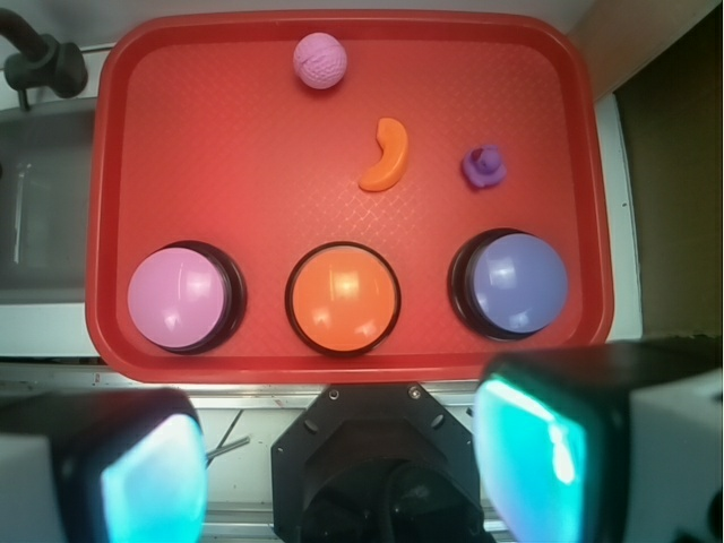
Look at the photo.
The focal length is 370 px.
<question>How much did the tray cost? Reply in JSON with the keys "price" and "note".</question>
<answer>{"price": null, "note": "The photo can't show what the tray cost, so I can't tell."}</answer>
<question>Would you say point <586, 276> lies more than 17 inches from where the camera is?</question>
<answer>no</answer>
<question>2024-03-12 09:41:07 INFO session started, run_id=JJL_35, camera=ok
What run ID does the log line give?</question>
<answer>JJL_35</answer>
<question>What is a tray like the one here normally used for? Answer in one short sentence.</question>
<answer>It is normally used for carrying or holding food and other items.</answer>
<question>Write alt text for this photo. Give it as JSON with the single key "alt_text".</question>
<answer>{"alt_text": "A red tray seen from above, holding three round buttons and a few small colourful objects."}</answer>
